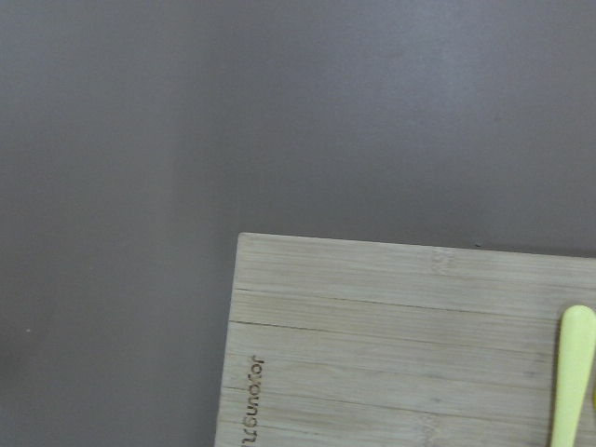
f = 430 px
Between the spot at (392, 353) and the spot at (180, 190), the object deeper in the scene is the spot at (180, 190).
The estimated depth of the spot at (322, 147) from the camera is 336 millimeters.
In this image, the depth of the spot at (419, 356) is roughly 293 millimeters.
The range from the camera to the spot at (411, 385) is 291 millimeters.
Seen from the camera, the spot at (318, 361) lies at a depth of 301 millimeters.
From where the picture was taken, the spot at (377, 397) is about 293 millimeters away.
